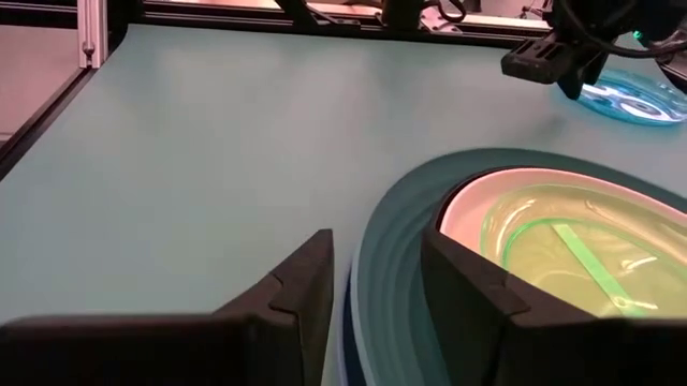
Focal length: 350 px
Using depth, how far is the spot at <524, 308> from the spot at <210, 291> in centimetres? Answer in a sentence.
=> That's roughly 16.1 cm.
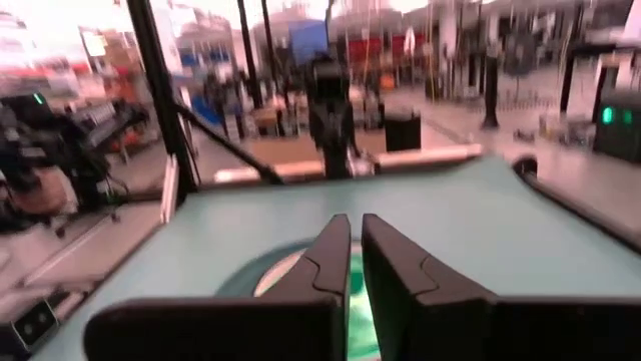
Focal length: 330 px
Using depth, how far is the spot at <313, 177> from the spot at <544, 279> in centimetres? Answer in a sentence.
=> That's roughly 48.8 cm.
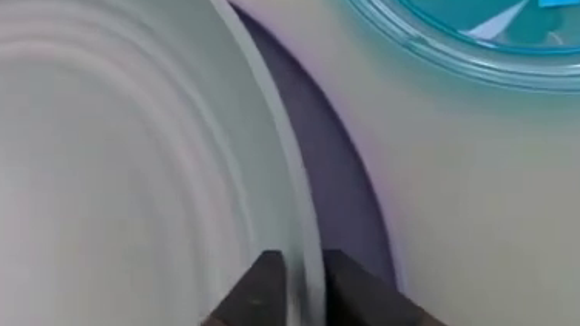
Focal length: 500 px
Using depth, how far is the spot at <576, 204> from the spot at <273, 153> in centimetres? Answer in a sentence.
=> That's roughly 8.8 cm.
